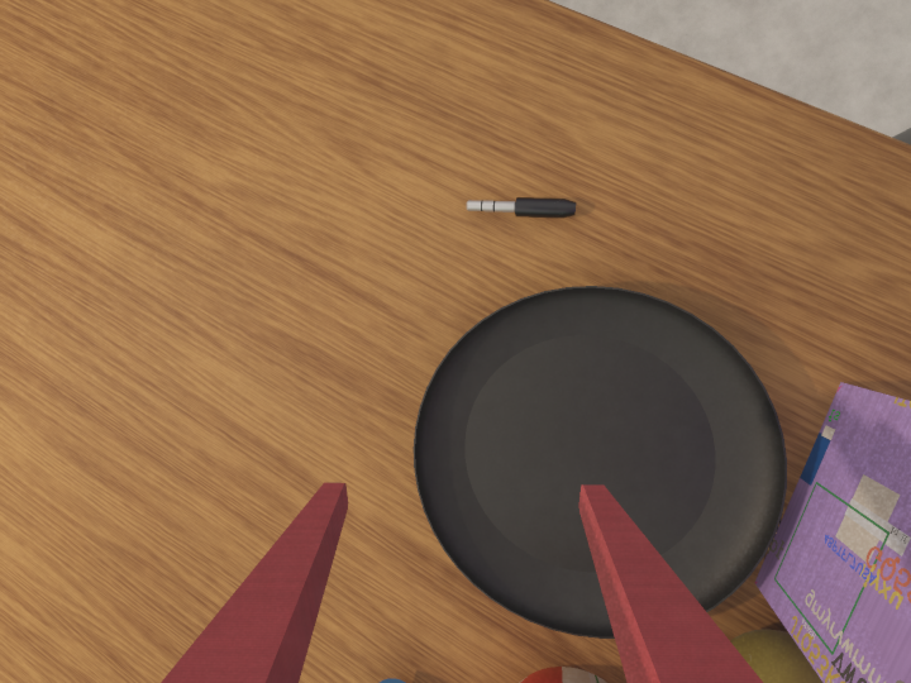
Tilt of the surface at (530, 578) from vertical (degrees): 68 degrees
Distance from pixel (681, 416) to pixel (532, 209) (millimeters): 146 mm
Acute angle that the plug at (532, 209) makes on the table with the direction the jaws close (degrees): 4 degrees
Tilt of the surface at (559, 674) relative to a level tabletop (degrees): 69 degrees
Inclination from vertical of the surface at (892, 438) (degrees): 0 degrees
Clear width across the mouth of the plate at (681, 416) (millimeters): 199 mm
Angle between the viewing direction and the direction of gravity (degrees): 14 degrees
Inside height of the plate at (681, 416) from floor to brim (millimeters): 19 mm
